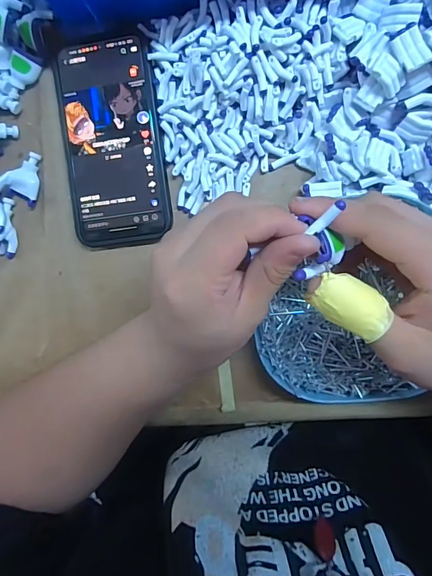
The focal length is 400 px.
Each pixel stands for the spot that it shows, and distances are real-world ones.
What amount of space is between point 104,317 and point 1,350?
9.5 centimetres

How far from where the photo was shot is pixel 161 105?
289mm

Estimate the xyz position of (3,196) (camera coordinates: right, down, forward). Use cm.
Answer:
(-17.8, -7.7, 31.8)

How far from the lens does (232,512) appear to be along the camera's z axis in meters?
0.302

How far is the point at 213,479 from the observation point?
13.00 inches

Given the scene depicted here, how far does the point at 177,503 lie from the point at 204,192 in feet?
0.715

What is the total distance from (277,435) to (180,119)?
27.6cm

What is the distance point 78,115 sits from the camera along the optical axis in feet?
0.974

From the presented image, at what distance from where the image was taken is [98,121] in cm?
29.6

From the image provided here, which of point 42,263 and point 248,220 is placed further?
point 42,263

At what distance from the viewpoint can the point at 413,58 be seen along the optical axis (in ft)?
0.771

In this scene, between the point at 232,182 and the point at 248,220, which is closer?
the point at 248,220

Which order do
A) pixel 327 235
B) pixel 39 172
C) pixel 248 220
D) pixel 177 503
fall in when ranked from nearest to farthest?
pixel 248 220 → pixel 327 235 → pixel 177 503 → pixel 39 172

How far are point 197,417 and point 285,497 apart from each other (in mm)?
87

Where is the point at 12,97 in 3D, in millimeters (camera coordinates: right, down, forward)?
(-169, -158, 306)

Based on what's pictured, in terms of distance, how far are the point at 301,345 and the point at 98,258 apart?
17.5 centimetres

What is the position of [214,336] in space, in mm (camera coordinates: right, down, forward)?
(-1, 24, 206)

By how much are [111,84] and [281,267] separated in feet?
0.686

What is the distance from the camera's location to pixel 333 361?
296 millimetres

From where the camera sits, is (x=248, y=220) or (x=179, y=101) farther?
(x=179, y=101)

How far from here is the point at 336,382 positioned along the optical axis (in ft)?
0.974

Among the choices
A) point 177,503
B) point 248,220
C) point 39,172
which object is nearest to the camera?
point 248,220

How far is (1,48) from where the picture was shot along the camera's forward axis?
28.9cm
